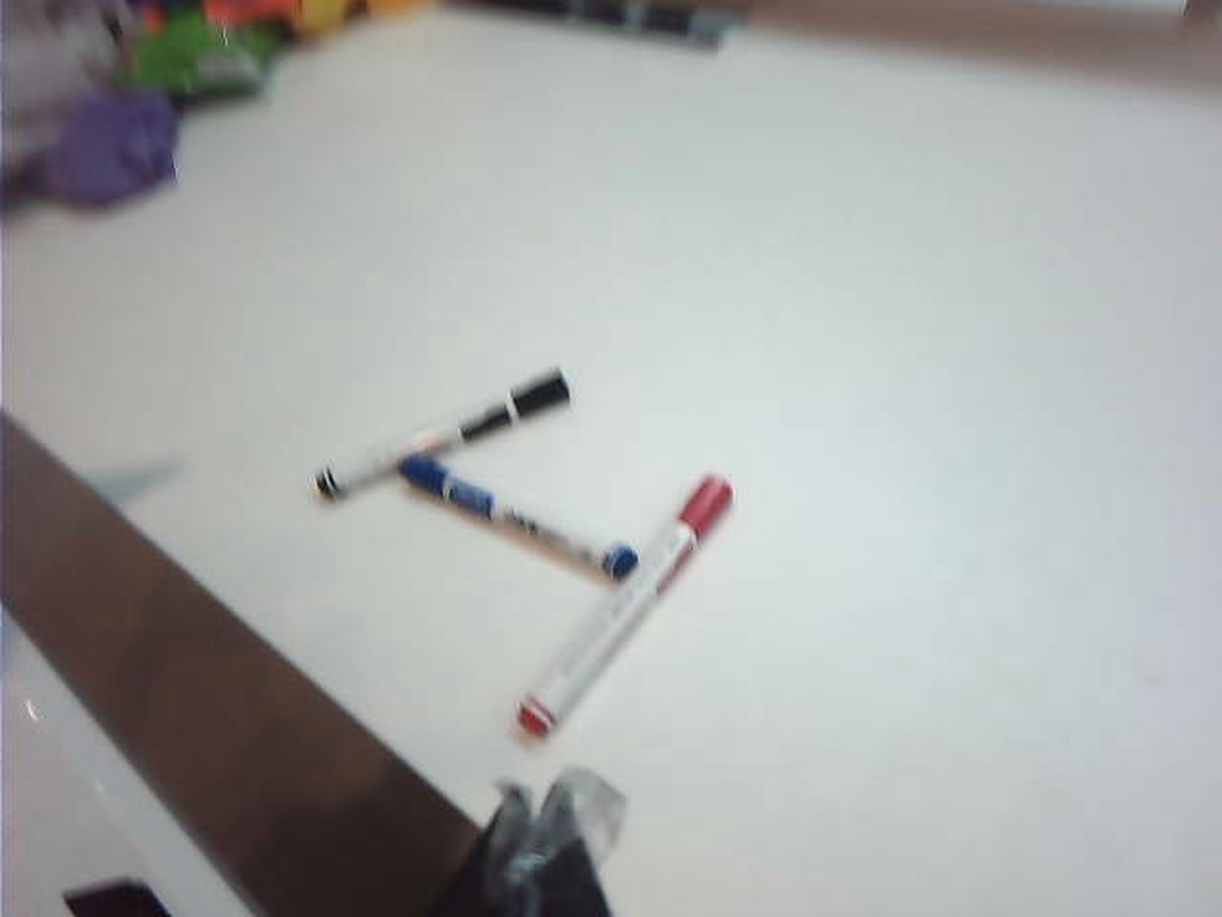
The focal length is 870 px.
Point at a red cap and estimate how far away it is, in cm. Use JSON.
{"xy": [711, 497], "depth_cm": 41.0}
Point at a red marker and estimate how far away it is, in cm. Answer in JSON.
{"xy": [558, 692], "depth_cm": 37.1}
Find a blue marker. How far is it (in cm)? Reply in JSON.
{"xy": [426, 472], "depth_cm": 45.5}
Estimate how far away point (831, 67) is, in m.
0.661
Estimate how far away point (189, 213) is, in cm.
71.6
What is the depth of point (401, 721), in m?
0.381
